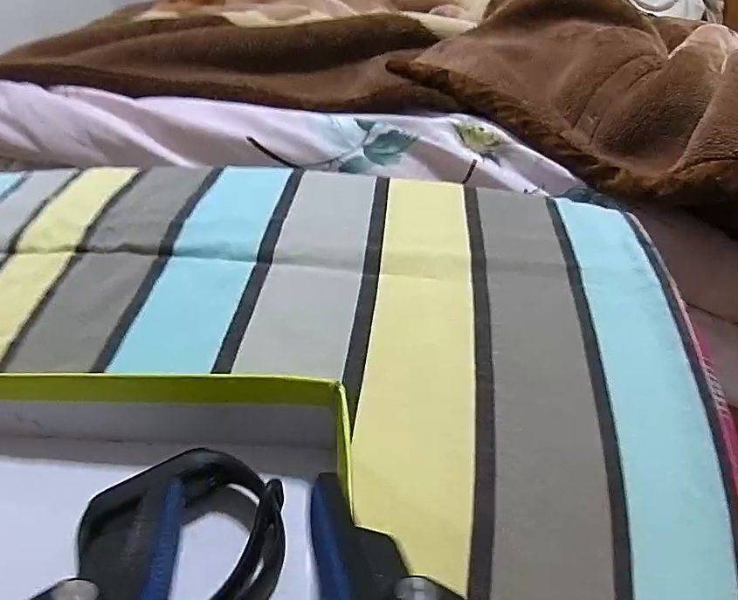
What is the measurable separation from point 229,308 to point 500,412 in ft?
0.401

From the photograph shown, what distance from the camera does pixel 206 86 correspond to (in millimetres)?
561

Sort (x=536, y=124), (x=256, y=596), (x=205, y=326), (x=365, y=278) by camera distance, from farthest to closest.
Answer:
(x=536, y=124) → (x=365, y=278) → (x=205, y=326) → (x=256, y=596)

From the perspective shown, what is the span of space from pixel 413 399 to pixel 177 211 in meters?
0.167

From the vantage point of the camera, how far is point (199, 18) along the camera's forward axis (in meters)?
0.671

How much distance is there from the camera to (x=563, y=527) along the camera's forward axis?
0.161 metres

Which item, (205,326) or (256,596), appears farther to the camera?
(205,326)

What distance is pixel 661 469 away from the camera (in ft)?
0.571

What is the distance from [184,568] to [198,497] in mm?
24

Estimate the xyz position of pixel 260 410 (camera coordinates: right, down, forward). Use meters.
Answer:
(-0.033, 0.035, 0.163)

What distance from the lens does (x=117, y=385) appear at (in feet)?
0.518

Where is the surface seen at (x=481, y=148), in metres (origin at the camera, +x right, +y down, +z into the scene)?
(0.101, -0.130, 0.447)

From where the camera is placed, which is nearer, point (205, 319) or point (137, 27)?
point (205, 319)

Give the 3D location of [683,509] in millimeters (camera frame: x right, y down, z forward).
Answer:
(119, 69, 160)

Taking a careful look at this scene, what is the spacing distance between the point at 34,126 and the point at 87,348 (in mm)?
421

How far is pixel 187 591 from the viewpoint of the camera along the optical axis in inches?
5.33

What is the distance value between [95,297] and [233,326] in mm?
73

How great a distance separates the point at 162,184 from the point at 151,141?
205mm

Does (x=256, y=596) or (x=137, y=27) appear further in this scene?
(x=137, y=27)

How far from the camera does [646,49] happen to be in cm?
48.3

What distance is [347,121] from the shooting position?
45.1cm

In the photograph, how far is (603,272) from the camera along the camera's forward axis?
26.0 cm

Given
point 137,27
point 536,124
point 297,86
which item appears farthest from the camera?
point 137,27
